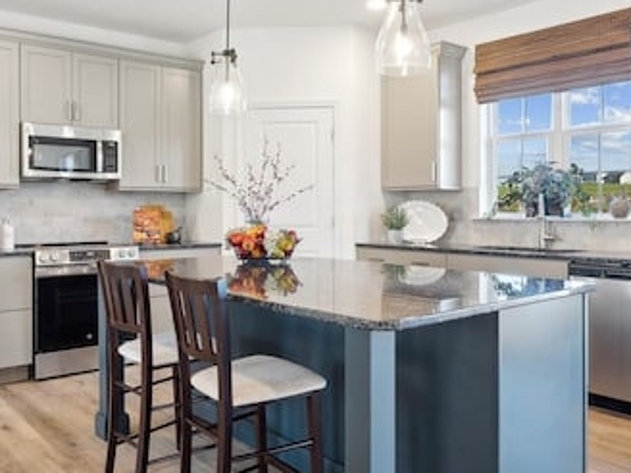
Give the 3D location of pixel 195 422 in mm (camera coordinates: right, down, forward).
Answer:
(-429, 655, 2364)

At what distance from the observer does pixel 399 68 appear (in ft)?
8.07

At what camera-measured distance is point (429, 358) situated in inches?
90.7

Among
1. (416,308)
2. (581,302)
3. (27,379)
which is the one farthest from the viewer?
(27,379)

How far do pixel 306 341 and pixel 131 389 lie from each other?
30.5 inches

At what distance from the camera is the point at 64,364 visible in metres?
4.59

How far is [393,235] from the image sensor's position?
528 cm

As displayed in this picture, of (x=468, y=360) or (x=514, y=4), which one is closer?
(x=468, y=360)

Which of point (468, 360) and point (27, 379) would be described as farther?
point (27, 379)

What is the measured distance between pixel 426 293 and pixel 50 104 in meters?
3.62

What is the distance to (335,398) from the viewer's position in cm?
266

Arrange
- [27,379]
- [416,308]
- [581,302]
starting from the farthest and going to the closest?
[27,379]
[581,302]
[416,308]

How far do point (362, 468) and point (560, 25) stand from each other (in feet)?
11.7

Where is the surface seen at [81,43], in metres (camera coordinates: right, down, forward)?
(-1.79, -1.48, 4.86)

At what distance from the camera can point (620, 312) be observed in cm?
360

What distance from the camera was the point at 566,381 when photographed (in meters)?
2.38

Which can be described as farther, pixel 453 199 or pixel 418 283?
pixel 453 199

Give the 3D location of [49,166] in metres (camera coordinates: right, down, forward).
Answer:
(-1.96, -0.52, 4.73)

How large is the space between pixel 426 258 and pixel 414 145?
948 millimetres

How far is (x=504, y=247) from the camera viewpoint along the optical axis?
462 cm

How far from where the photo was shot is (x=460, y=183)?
498cm

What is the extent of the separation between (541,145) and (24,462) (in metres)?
3.75

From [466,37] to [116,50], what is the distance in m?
2.75
